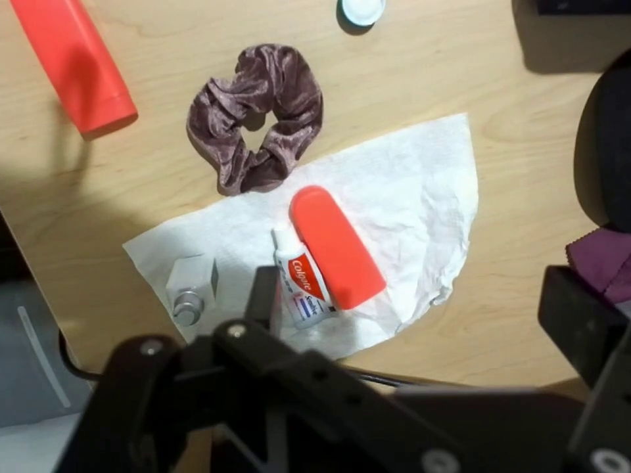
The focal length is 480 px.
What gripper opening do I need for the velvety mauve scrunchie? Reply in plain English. The real-world width of the velvety mauve scrunchie is close to 9.5cm.
